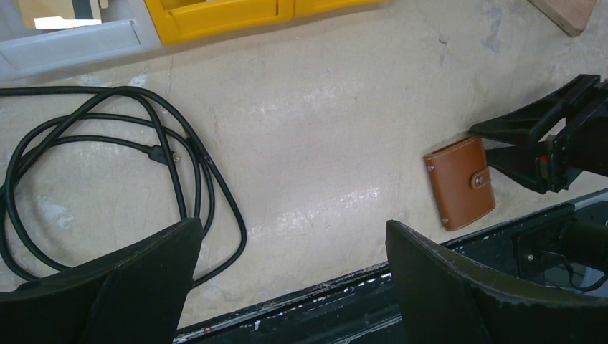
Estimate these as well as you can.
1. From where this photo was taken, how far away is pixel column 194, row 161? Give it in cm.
Roughly 29.1 centimeters.
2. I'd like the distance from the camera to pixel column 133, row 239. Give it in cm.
Roughly 29.5 centimeters.
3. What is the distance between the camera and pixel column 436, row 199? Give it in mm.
Roughly 396 millimeters.
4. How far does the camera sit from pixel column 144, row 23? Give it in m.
Roughly 0.238 meters.
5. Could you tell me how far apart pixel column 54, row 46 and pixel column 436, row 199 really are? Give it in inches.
Roughly 16.2 inches.
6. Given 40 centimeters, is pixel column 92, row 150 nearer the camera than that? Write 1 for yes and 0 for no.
1
